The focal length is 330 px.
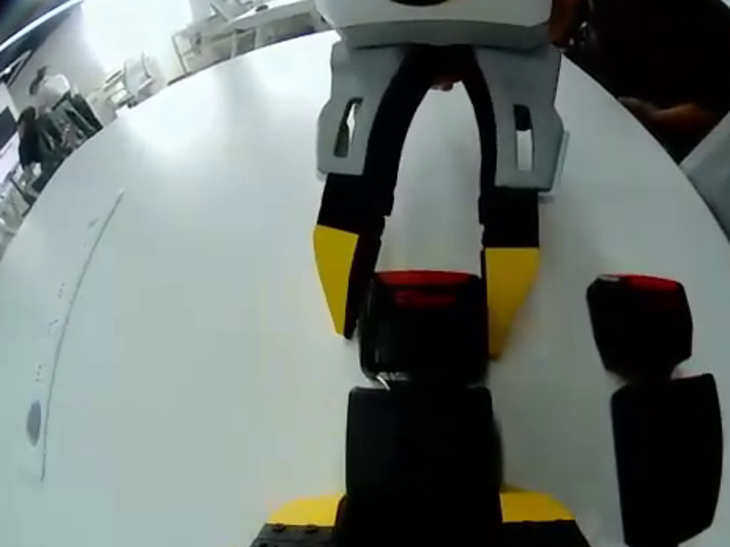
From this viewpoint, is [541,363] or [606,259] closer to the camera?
[541,363]

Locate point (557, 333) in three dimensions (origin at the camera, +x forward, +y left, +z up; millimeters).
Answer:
(136, -90, -26)

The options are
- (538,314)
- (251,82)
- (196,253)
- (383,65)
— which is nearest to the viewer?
(383,65)

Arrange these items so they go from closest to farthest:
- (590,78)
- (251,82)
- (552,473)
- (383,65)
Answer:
(552,473)
(383,65)
(590,78)
(251,82)

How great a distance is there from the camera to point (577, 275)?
152 millimetres

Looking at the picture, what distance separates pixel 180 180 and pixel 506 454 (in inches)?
12.94

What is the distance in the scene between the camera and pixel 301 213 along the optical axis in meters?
0.208

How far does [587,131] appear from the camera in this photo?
0.232m

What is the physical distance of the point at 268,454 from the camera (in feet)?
0.420

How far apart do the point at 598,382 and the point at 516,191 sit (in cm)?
9.4

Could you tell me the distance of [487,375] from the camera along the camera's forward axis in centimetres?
13.1

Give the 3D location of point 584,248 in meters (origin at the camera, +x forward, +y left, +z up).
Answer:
(0.162, -0.123, 0.019)

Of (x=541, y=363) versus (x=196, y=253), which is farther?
(x=196, y=253)

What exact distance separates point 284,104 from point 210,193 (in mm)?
139

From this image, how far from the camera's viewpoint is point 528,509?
0.070 m

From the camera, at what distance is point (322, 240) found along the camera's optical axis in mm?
141

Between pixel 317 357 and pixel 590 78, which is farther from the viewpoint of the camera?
pixel 590 78

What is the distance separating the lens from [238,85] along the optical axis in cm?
40.6

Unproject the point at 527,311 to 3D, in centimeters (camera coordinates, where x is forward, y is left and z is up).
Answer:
(14.5, -7.7, -1.6)

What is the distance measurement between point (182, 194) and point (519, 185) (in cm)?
26.4

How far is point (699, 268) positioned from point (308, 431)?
0.860 ft

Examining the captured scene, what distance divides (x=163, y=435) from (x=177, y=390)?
2.7cm

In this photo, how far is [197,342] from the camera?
16.8 cm
